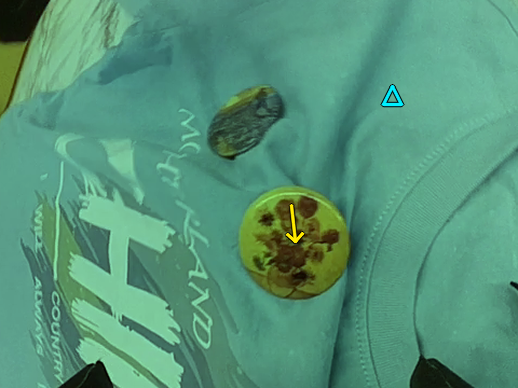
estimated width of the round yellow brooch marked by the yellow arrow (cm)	4
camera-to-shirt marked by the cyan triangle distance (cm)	15
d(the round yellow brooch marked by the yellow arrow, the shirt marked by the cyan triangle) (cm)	8
